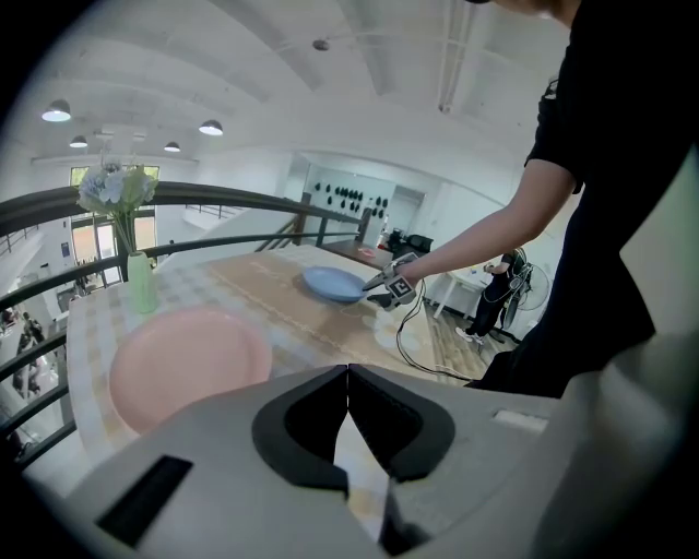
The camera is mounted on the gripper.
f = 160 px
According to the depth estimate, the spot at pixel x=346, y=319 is 0.46 m from the camera.
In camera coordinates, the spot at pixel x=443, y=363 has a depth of 1.50 m.
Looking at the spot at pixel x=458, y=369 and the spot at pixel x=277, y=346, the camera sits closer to the spot at pixel x=277, y=346.
